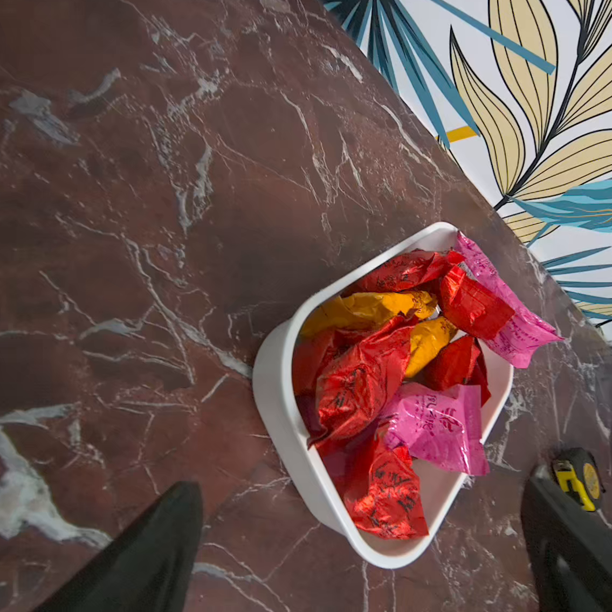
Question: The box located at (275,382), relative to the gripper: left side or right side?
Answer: left

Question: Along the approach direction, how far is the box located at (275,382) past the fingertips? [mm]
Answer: 90

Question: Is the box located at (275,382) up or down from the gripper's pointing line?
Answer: down

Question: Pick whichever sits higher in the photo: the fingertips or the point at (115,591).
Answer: the fingertips

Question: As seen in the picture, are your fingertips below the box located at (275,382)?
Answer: yes

